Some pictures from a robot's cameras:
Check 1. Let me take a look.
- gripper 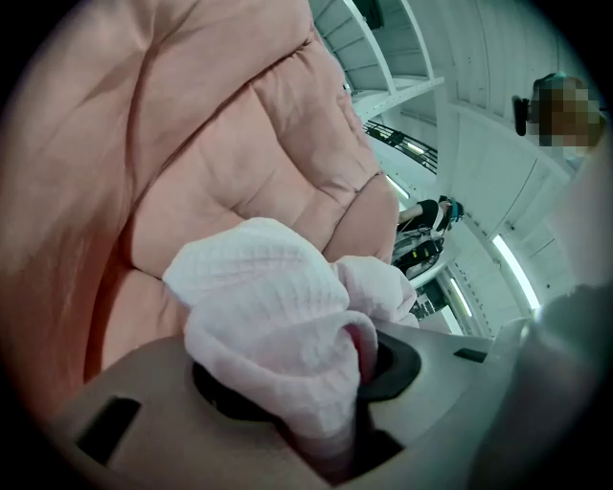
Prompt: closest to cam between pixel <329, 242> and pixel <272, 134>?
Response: Pixel <272, 134>.

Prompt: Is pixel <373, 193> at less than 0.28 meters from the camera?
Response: Nope.

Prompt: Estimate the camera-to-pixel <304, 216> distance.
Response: 0.293 meters.

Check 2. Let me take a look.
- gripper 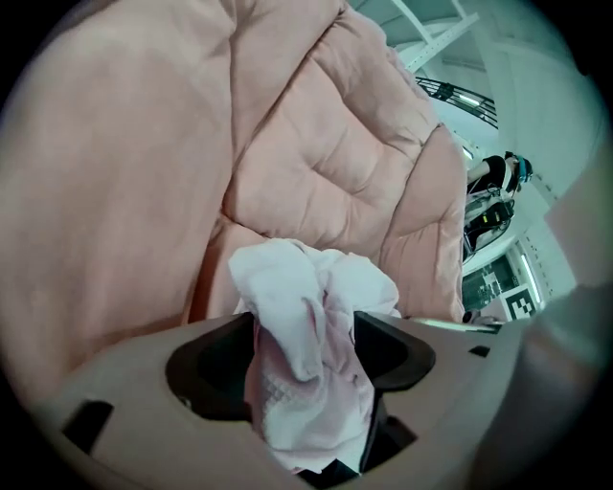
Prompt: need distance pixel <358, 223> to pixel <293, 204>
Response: 0.151 meters.

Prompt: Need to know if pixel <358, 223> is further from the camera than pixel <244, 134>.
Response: Yep.

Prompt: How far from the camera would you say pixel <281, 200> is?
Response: 0.210 meters.

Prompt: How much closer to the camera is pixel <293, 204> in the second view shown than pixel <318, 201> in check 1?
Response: 0.083 meters.

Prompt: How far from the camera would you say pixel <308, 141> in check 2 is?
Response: 0.196 meters.

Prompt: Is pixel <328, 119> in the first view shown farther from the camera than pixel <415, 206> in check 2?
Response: Nope.

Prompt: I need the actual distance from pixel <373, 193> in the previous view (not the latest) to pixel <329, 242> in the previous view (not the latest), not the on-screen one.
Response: 0.195 meters.

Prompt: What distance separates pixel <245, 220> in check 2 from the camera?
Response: 0.198 meters.

